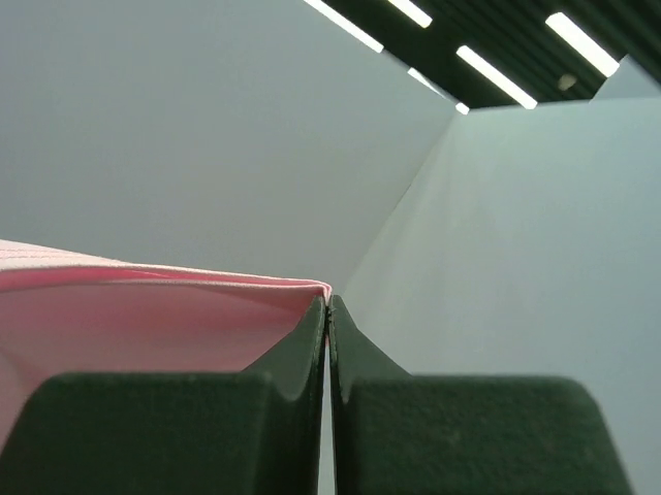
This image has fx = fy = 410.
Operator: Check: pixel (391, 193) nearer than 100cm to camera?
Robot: yes
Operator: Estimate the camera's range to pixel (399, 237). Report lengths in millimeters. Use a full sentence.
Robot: Pixel (399, 237) sits 807mm from the camera.
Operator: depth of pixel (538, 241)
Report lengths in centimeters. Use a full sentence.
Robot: In camera coordinates, pixel (538, 241) has a depth of 51.0cm.
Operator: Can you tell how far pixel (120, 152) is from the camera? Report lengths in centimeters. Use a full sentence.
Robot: Looking through the camera, pixel (120, 152) is about 74.5cm away.
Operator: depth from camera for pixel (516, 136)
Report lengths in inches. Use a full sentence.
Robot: In camera coordinates, pixel (516, 136) has a depth of 25.4in.
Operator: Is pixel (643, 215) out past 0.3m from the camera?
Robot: yes
